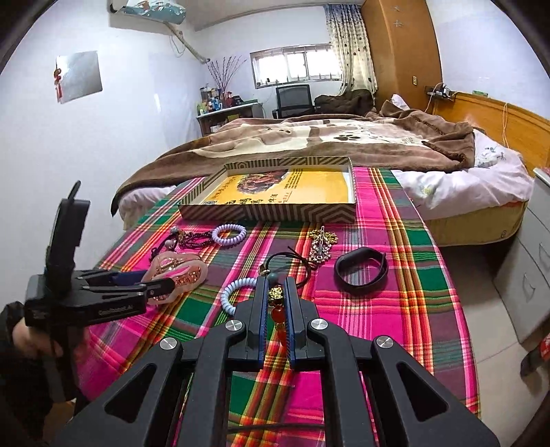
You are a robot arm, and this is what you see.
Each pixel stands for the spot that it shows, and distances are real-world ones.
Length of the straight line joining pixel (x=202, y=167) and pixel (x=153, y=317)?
Around 27 inches, point to point.
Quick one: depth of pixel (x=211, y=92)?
91 inches or so.
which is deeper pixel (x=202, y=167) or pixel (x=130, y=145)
Pixel (x=130, y=145) sits farther back.
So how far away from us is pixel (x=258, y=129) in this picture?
48 inches or so.
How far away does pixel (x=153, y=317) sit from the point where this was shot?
That's 8 inches.
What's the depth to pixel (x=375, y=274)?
Roughly 9 inches.
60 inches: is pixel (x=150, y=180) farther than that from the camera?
no
